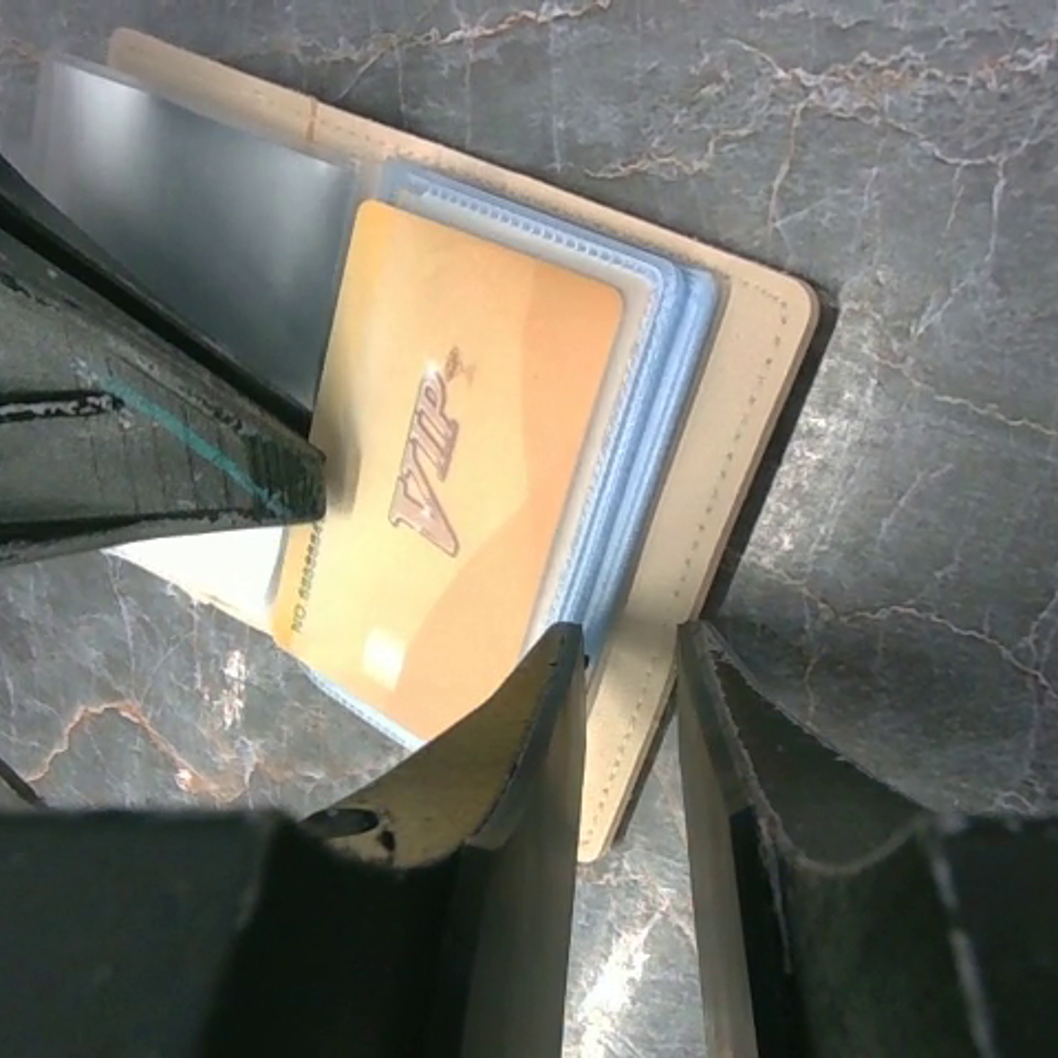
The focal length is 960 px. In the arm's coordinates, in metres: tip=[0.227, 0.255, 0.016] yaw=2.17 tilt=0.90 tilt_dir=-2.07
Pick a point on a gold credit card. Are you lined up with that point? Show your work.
Gold credit card: at (470, 325)
Going straight down, the gripper lands at: (644, 637)
Error right in the picture ≈ -0.027 m
Error up in the picture ≈ 0.050 m
Picture right, in the arm's axes = (cos(yaw), sin(yaw)) = (cos(2.17), sin(2.17)) = (-0.564, 0.826)
Picture up, in the arm's axes = (-sin(yaw), cos(yaw)) = (-0.826, -0.564)
Move = error right · picture right + error up · picture up = -0.027 · (-0.564, 0.826) + 0.050 · (-0.826, -0.564) = (-0.026, -0.051) m
New position = tip + move = (0.227, 0.255) + (-0.026, -0.051) = (0.201, 0.204) m
Length of the move = √((-0.026)² + (-0.051)²) = 0.057 m
Lined up (within 0.02 m)? 0.057 ≥ 0.02, so no
